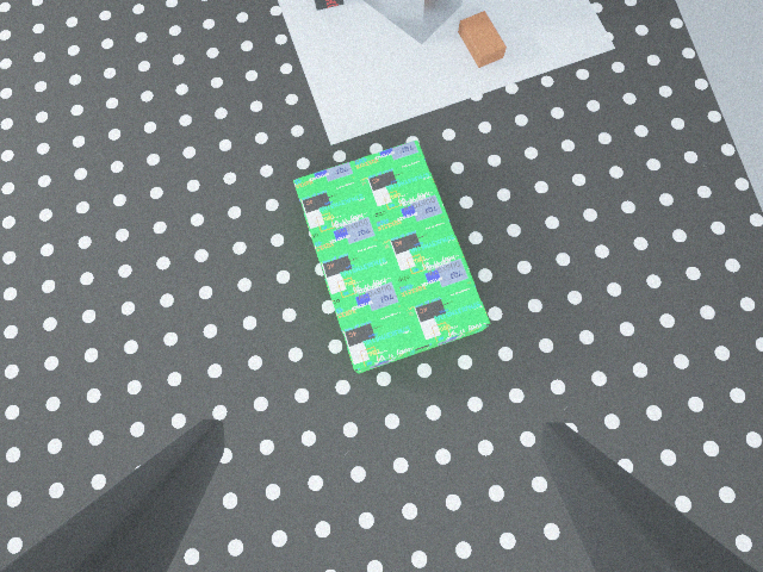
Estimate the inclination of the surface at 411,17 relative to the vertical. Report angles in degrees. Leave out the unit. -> 0
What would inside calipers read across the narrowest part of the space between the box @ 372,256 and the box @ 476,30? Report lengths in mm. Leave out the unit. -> 137
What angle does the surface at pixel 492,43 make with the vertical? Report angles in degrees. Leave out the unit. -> 89
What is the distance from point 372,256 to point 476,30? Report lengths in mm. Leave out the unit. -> 298
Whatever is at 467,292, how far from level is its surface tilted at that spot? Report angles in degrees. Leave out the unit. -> 0
